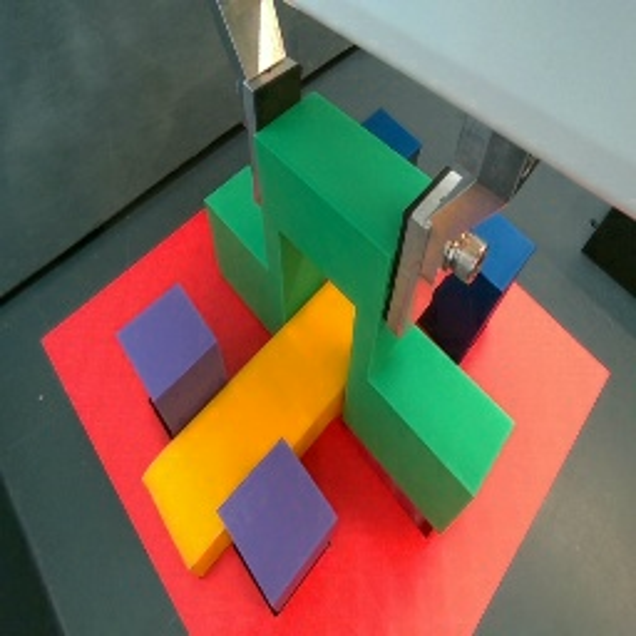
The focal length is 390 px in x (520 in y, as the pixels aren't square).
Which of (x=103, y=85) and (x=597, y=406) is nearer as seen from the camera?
(x=597, y=406)

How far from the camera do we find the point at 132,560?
0.223 m

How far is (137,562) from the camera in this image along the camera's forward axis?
22.3 centimetres

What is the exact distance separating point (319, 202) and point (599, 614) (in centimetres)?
24.3

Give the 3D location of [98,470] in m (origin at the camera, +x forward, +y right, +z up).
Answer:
(0.242, -0.133, -0.071)

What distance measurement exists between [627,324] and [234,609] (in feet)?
1.054

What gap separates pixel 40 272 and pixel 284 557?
278 mm

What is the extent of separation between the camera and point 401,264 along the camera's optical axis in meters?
0.116

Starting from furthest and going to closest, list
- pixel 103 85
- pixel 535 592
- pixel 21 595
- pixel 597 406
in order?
pixel 103 85
pixel 597 406
pixel 535 592
pixel 21 595

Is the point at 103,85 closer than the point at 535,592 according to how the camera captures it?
No

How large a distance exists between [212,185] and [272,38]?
0.699ft

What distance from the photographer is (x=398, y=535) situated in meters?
0.184

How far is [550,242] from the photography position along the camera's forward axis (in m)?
0.328

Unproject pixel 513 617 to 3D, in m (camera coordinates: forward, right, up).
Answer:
(0.219, 0.115, -0.127)

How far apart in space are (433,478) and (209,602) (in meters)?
0.105

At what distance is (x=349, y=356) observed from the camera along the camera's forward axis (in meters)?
0.188

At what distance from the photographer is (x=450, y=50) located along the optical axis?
0.213 feet

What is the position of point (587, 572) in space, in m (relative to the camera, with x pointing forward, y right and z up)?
(0.229, 0.165, -0.112)

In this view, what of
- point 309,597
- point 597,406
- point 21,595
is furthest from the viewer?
point 597,406

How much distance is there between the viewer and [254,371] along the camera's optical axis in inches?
7.18

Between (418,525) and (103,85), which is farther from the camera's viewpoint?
(103,85)

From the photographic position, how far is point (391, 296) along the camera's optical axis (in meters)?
0.131

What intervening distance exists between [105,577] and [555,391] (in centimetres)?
26.6
